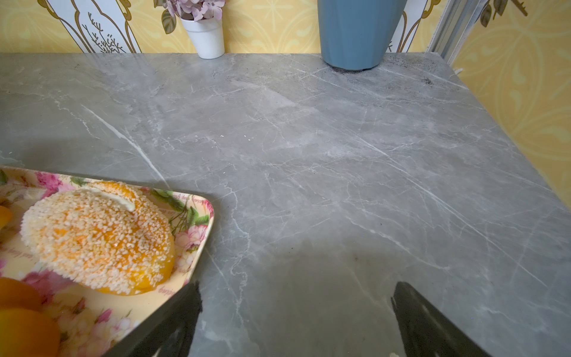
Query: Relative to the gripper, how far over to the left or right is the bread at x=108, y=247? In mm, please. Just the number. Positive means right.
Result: -122
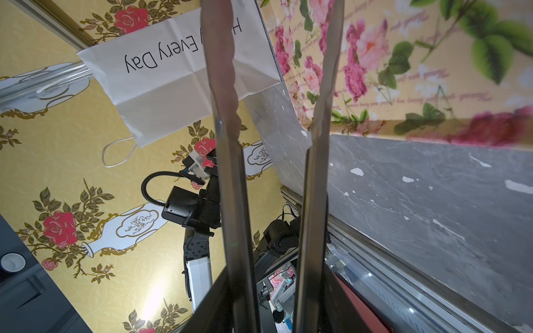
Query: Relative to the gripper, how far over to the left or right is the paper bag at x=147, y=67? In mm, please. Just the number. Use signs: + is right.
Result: -198
